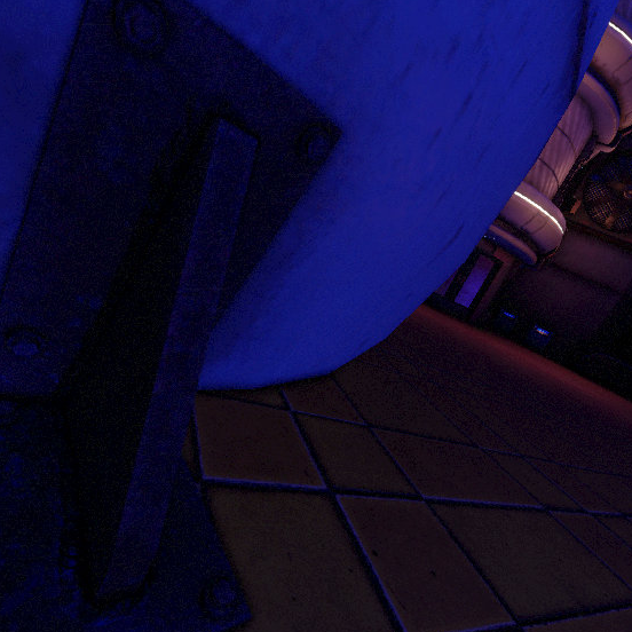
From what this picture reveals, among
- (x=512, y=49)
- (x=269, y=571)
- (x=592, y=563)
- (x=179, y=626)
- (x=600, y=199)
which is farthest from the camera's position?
(x=600, y=199)

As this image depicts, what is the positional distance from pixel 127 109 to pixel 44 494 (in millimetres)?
771

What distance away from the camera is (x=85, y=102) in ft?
1.86

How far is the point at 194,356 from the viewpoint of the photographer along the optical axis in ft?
2.07

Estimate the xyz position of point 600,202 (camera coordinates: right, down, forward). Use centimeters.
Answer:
(1293, -518, 1701)

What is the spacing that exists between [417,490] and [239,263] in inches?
45.4

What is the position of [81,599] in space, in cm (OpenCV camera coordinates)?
(-40, 49, 62)

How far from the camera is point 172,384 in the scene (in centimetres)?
61

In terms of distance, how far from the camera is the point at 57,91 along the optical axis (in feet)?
1.91

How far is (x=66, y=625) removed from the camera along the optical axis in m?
0.58

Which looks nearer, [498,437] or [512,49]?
[512,49]

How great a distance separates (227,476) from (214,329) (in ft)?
1.42

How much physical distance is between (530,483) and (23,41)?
8.56ft

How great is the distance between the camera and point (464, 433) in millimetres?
2338

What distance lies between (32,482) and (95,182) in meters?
0.64

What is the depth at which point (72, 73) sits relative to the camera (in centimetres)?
54

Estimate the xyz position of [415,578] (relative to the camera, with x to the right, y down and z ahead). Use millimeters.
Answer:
(276, 736, 1027)

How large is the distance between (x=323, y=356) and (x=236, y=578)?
3.33 feet

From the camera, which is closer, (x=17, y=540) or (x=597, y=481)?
(x=17, y=540)

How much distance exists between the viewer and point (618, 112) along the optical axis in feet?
38.3

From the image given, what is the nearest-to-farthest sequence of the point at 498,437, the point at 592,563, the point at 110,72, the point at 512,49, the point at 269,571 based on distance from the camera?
1. the point at 110,72
2. the point at 269,571
3. the point at 512,49
4. the point at 592,563
5. the point at 498,437

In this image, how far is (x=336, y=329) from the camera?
1.53m

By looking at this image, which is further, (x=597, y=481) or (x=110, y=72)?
(x=597, y=481)
